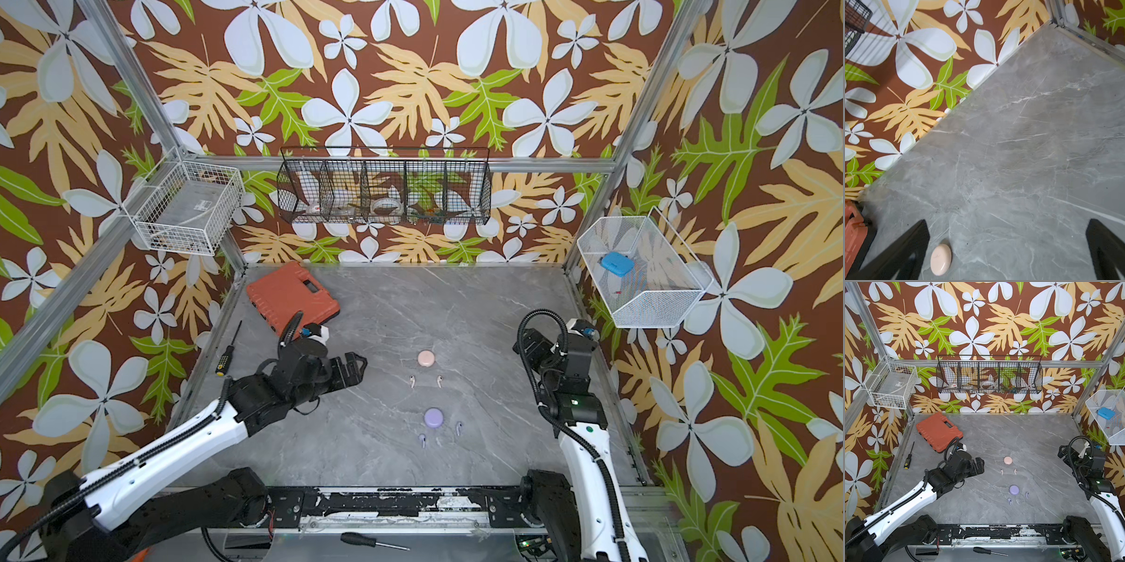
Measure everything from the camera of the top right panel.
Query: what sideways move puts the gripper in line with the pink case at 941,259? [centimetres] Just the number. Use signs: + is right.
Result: -13.0
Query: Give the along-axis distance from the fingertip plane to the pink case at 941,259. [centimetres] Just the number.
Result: 11.9
